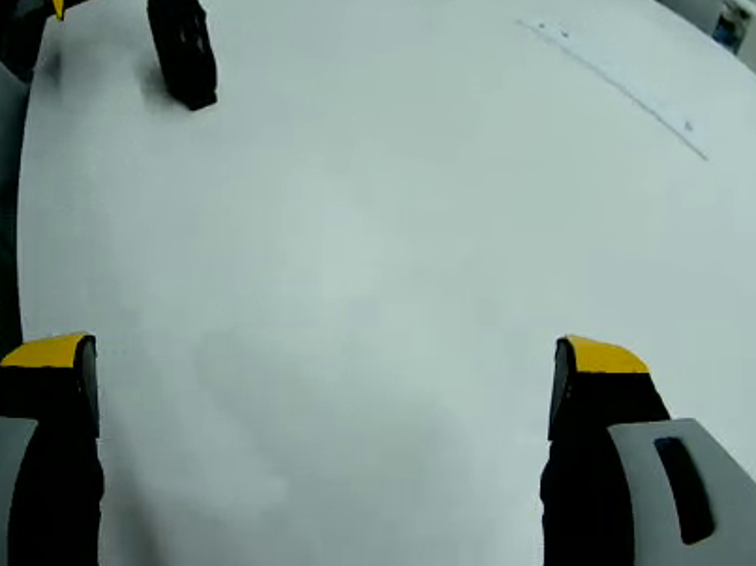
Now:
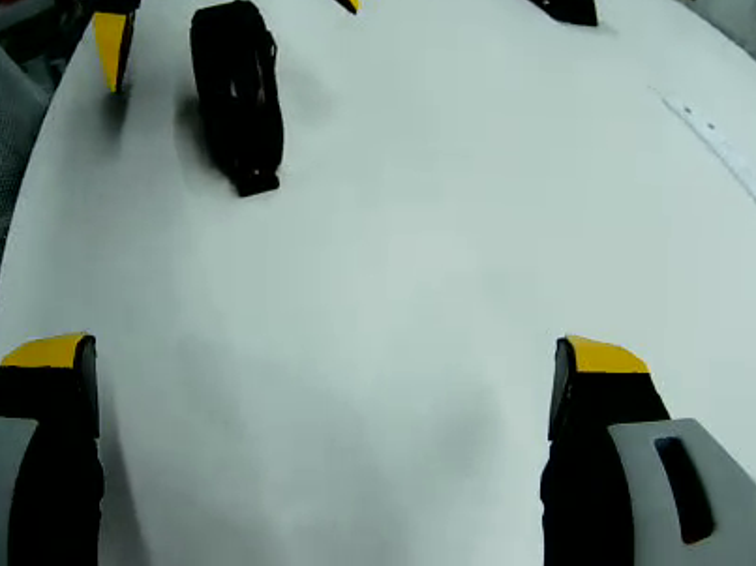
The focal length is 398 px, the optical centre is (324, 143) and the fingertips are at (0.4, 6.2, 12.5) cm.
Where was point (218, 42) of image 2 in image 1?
[172, 13]
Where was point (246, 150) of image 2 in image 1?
[194, 92]
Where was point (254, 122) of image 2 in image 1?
[198, 71]
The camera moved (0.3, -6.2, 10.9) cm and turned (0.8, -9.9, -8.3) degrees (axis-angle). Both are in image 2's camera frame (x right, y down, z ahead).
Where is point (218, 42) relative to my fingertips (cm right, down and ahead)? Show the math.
In image 1: (172, 13)
Lens distortion: too large to triangulate
Depth by eye ≈ 22.0 cm
Right of the camera ≈ -6.2 cm
Down from the camera ≈ -5.9 cm
From the fingertips = (right, down, depth) - fingertips = (-6.2, -5.9, 22.0) - (0.4, 6.2, 12.5) = (-6.6, -12.1, 9.5) cm
Between the fingers? no
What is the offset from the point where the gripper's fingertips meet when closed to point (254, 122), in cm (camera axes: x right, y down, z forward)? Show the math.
In image 1: (198, 71)
Lens distortion: too large to triangulate
Depth by eye ≈ 22.1 cm
Right of the camera = (x - centre x) * depth / focal length = (254 - 324) * 22.1 / 398 = -3.9 cm
Down from the camera = (y - centre y) * depth / focal length = (122 - 143) * 22.1 / 398 = -1.2 cm
From the fingertips = (right, down, depth) - fingertips = (-3.9, -1.2, 22.1) - (0.4, 6.2, 12.5) = (-4.3, -7.4, 9.6) cm
Between the fingers? no
